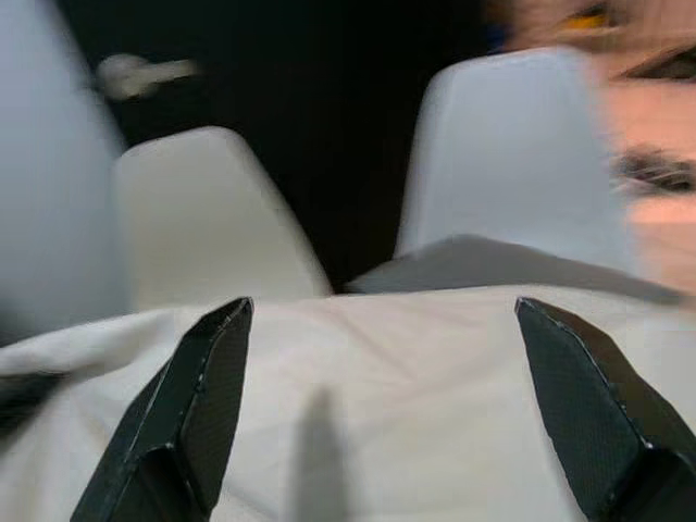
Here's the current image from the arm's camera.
real distance pixel <456, 96> to pixel <207, 470> ... 901 mm
sensor-to-pixel <560, 72> distance ... 840 mm
distance camera to pixel <431, 251> ... 855 mm
sensor-to-pixel <284, 75> distance ... 923 mm
pixel <456, 96> z distance from camera ... 876 mm
shallower of pixel <102, 89> and pixel <147, 483> ... Pixel <147, 483>
camera range to pixel <207, 470> ... 77 mm
